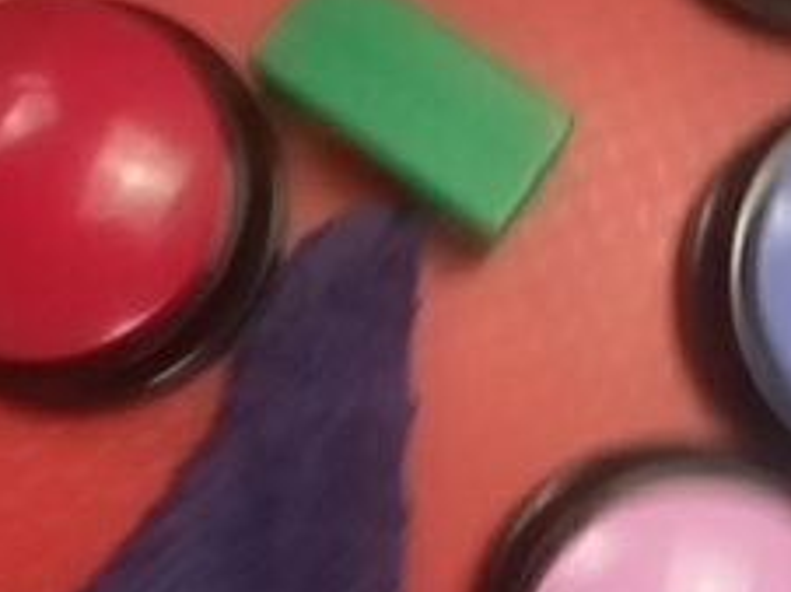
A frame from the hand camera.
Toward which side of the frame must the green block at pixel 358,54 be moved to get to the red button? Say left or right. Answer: left
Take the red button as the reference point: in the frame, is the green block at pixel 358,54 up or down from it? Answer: up
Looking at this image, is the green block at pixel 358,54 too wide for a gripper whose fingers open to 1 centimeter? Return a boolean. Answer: True
